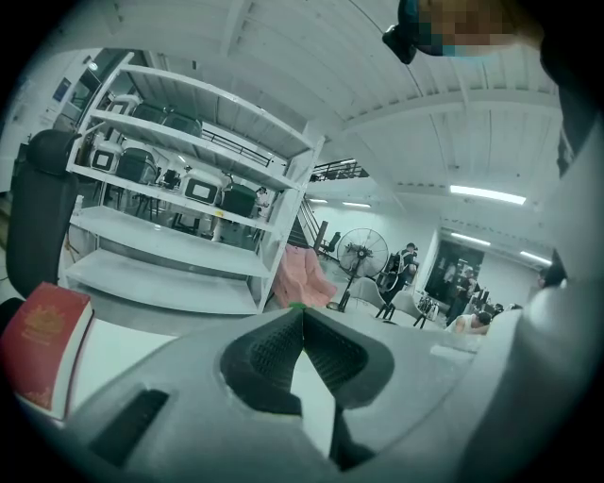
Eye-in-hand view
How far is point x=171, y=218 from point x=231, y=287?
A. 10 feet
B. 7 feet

B

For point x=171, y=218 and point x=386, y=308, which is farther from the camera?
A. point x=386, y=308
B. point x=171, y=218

B

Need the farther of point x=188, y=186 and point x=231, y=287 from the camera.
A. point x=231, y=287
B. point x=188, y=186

A

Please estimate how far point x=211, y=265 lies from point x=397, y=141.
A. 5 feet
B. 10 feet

B

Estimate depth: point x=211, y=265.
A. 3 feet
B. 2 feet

A

